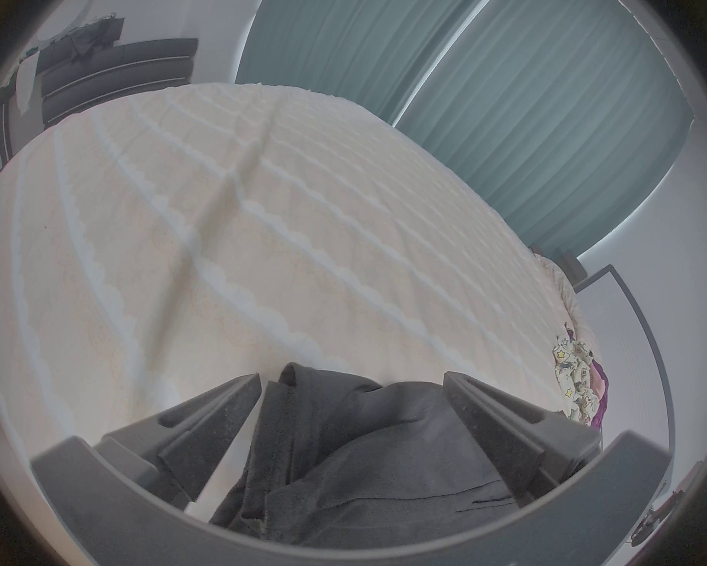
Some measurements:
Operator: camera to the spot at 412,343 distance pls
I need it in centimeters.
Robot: 18.0
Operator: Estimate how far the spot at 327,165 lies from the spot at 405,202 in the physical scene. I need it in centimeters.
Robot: 15.8
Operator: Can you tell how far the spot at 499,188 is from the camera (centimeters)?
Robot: 116.3
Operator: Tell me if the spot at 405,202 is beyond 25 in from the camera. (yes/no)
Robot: No.
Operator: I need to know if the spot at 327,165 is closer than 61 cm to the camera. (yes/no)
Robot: Yes.
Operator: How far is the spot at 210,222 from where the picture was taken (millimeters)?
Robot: 136
